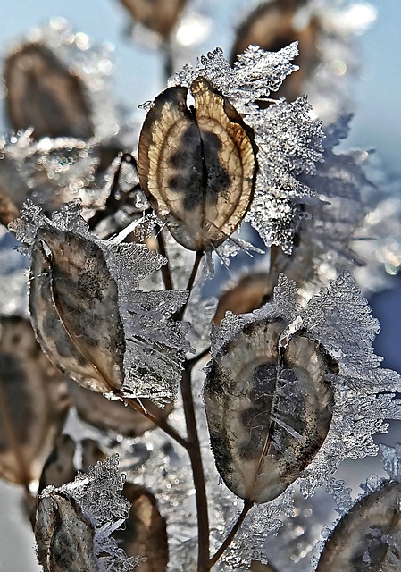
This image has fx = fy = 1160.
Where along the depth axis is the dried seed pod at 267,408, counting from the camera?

About 7.5 centimeters.

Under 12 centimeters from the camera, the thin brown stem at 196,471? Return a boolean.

True

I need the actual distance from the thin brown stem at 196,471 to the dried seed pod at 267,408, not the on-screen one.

About 1.6 centimeters.

